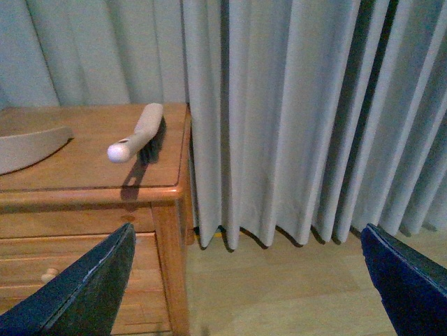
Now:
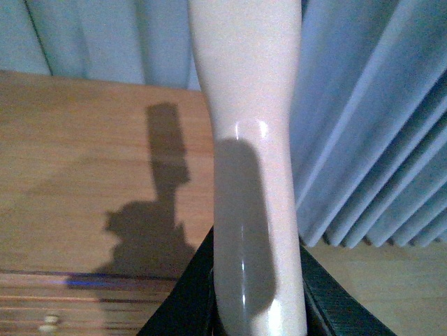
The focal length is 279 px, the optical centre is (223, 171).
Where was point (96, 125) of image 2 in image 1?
[90, 129]
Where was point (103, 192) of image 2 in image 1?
[91, 159]
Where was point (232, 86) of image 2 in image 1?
out of view
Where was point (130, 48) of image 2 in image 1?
[117, 78]
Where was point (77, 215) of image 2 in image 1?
[69, 170]
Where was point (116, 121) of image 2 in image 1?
[106, 126]
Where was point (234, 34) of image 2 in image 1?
out of view
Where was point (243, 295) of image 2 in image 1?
out of view
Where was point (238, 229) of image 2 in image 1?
out of view
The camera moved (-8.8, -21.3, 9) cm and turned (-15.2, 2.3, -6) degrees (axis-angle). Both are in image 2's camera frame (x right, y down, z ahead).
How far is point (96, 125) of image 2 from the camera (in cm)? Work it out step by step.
Same point in image 1: (90, 129)
Lens distortion: small
With the camera's turn undone = (90, 129) rotated by (15.2, -2.3, 6) degrees = (73, 30)
Parallax in y = 30 − 125 = -95 px
Pixels from centre = 30 − 171 = -141 px
Depth = (focal length × move down − pixels from centre × move ahead) / parallax = (279 × (-21.3) − (-141) × 9) / (-95) = (-5942.7 − (-1269)) / (-95) = -4673.7 / (-95) = 49.2 cm
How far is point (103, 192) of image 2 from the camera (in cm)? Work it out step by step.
Same point in image 1: (91, 159)
Lens distortion: small
With the camera's turn undone = (91, 159) rotated by (15.2, -2.3, 6) degrees = (75, 65)
Parallax in y = 65 − 192 = -127 px
Pixels from centre = 65 − 171 = -106 px
Depth = (focal length × move down − pixels from centre × move ahead) / parallax = (279 × (-21.3) − (-106) × 9) / (-127) = (-5942.7 − (-954)) / (-127) = -4988.7 / (-127) = 39.3 cm
